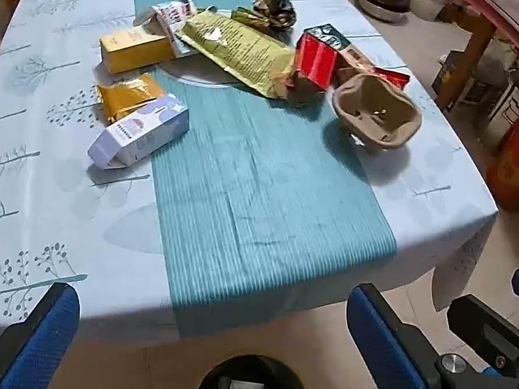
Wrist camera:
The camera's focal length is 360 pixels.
### Measuring sideways from the gold pouch, which edge of the frame, left or right, could a ruler reach in the shortest distance?
left

### If the gold pouch were dragged vertically to the bottom of the photo, would the bottom-left quarter contain it?
yes

